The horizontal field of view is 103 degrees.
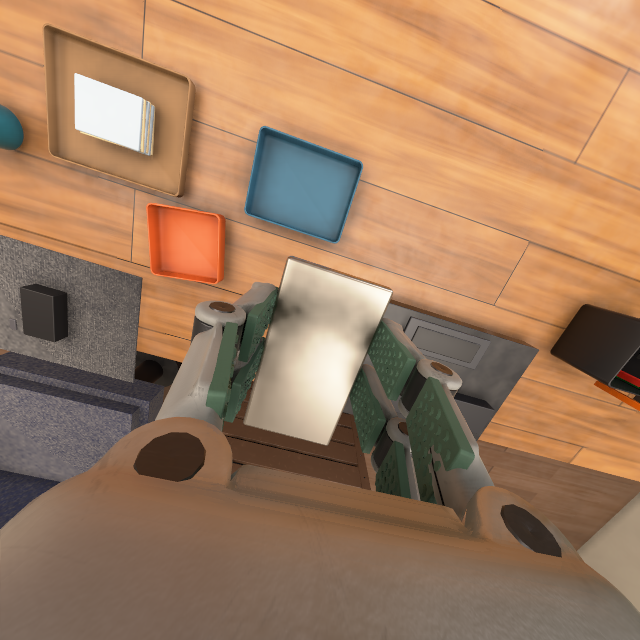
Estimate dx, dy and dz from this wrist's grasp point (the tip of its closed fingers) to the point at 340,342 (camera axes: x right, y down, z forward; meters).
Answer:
(0.013, -0.007, 0.005)

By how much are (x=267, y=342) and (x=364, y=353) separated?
0.170 feet

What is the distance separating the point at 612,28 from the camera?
39.3 cm

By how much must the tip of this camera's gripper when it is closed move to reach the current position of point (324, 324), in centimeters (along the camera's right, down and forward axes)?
(0.4, -1.6, 0.2)

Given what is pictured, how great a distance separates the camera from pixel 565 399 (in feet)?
2.079

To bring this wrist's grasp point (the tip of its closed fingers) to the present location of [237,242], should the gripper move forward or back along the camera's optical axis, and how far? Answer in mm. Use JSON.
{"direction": "forward", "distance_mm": 375}

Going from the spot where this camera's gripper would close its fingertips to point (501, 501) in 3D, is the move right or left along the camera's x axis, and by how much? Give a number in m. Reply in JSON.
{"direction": "right", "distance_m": 0.034}

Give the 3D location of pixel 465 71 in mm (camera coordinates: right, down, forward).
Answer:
(237, -404, 411)

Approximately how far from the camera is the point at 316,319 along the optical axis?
0.129m

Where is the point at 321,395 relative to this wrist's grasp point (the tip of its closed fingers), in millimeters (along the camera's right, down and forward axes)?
(3, 24, 17)

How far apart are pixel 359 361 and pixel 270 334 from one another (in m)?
0.050

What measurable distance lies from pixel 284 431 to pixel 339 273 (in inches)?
3.96

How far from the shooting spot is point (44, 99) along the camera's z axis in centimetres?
42.3

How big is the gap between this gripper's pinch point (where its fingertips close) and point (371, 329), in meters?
0.032

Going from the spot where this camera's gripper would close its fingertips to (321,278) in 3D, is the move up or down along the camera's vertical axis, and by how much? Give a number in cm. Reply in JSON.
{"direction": "up", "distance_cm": 3.9}

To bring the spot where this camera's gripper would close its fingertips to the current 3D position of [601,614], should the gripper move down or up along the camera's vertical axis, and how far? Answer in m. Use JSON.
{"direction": "down", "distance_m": 0.017}

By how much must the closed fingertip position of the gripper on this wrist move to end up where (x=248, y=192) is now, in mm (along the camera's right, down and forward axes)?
(-123, -241, 313)

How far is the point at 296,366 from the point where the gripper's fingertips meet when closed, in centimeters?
1.7

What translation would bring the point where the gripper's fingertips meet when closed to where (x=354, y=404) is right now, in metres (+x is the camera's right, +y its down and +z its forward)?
(0.021, 0.027, 0.009)

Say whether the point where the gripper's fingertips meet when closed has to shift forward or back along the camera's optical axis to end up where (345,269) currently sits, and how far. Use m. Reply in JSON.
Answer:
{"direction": "forward", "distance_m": 0.394}
